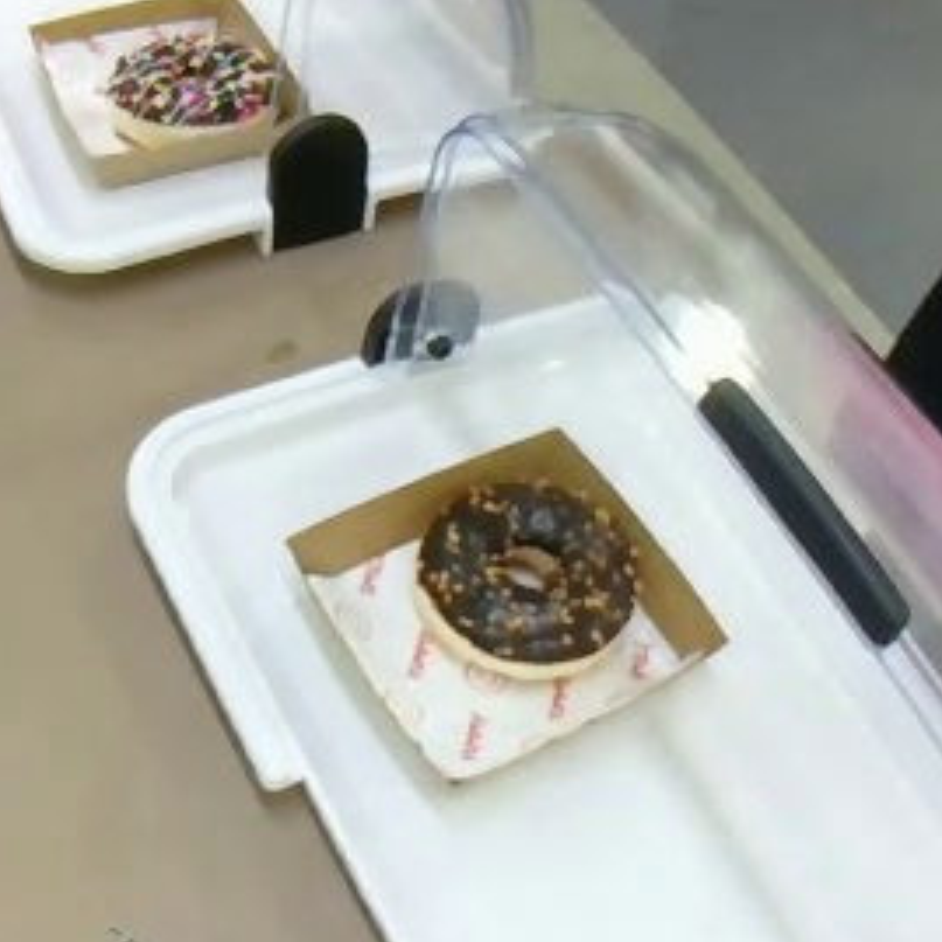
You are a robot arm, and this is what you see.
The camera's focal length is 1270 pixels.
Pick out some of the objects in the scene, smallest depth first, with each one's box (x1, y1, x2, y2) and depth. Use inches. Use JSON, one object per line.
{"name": "cardboard donut box", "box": [287, 431, 728, 781], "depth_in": 20.1}
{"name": "chocolate frosted donut", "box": [417, 483, 637, 679], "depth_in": 20.7}
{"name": "chocolate frosted donut", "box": [105, 32, 277, 144], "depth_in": 25.3}

